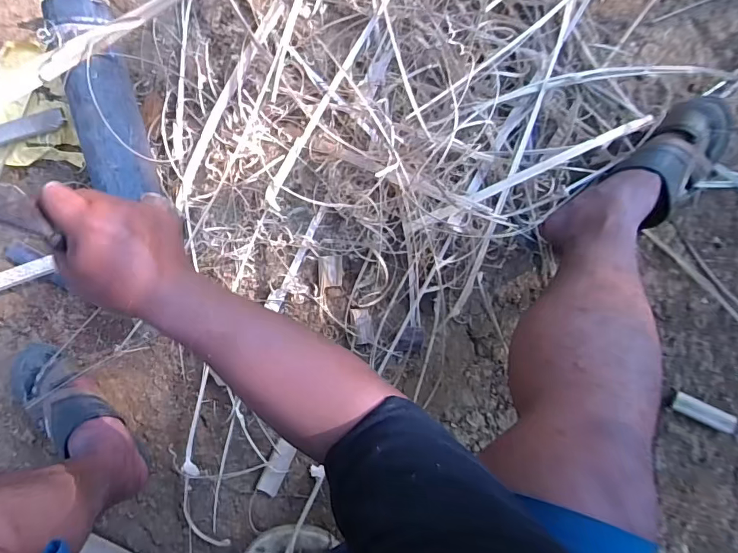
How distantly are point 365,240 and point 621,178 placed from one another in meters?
0.368

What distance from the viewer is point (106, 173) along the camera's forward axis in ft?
1.839

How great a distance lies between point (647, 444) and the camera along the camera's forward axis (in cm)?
41.1

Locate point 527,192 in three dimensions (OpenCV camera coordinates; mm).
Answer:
(230, -126, 686)

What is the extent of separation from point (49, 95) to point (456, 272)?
0.690 m

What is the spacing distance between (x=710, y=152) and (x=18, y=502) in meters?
0.970

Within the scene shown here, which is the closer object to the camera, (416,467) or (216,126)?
(416,467)

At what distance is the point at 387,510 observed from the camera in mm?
281

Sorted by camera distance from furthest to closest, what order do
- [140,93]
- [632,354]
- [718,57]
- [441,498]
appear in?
[718,57] > [140,93] > [632,354] > [441,498]

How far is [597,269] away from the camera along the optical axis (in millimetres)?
564

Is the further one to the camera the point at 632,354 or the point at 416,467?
the point at 632,354

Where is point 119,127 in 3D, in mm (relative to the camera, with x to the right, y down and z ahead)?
(-345, -205, 563)

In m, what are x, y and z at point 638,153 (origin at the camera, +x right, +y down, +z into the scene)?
(0.382, -0.179, 0.685)

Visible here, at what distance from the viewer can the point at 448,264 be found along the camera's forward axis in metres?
0.696

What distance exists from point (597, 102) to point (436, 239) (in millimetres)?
323

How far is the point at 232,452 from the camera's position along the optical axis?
28.18 inches

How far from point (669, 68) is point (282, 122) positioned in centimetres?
59.6

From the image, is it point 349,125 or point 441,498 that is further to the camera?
point 349,125

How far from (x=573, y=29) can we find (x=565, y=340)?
1.501 feet

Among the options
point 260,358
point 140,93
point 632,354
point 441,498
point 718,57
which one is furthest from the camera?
point 718,57

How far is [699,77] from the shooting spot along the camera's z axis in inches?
29.34

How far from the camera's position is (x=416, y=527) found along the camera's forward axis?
27.6 cm

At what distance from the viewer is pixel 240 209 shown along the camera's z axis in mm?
662
